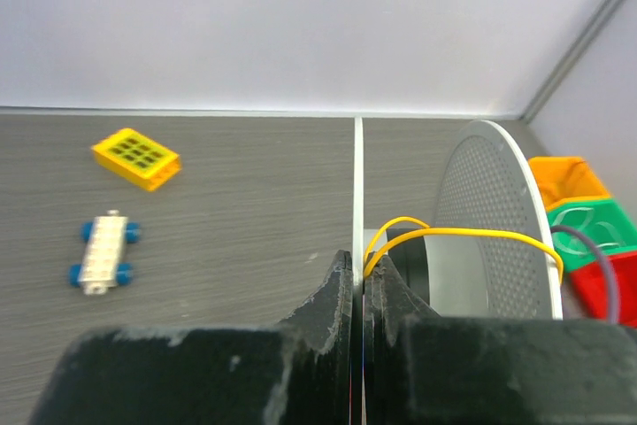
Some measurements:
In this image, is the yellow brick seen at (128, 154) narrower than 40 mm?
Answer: nope
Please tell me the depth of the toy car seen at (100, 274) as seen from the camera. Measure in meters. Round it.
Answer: 0.46
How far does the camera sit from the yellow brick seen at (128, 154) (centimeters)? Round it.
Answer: 57
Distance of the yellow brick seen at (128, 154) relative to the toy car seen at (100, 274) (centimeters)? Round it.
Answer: 20
